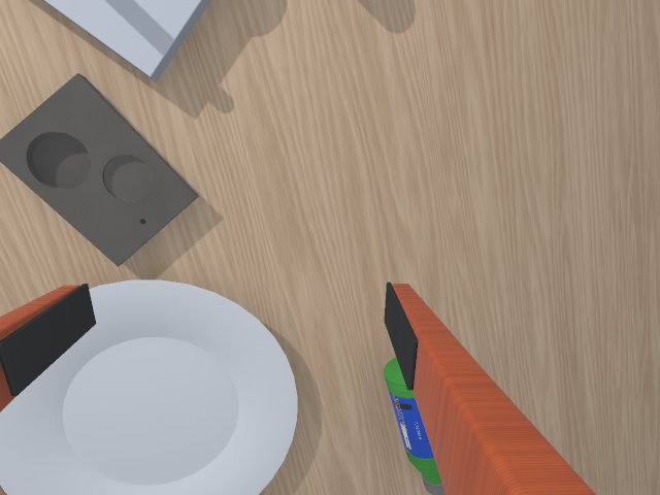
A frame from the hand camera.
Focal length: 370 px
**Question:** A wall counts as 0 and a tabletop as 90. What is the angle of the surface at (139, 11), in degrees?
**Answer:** 90

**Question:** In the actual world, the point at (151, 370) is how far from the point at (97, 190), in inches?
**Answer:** 6

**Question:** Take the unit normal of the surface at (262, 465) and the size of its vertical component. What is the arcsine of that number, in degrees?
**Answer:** 82

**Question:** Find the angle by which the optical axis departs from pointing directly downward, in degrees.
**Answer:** 16

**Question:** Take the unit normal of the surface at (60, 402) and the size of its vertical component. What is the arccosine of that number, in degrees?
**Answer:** 15

